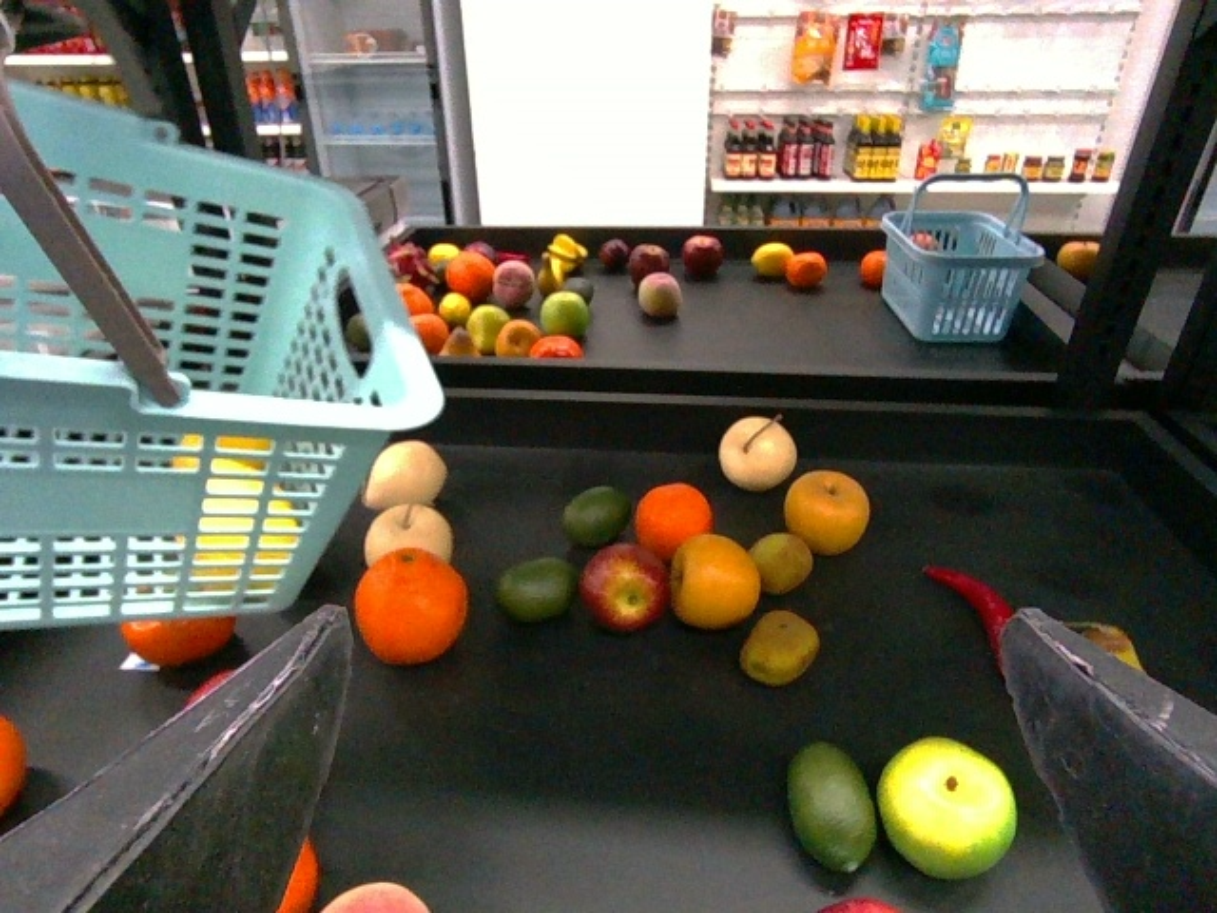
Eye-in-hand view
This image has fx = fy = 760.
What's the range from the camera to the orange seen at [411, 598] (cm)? approx. 62 cm
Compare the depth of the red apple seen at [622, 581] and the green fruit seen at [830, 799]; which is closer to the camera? the green fruit
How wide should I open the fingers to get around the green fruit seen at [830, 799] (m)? approx. 0.06 m
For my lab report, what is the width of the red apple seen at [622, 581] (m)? approx. 0.08 m
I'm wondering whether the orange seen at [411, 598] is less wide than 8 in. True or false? true
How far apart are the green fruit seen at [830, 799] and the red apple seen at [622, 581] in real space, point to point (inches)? approx. 10 in
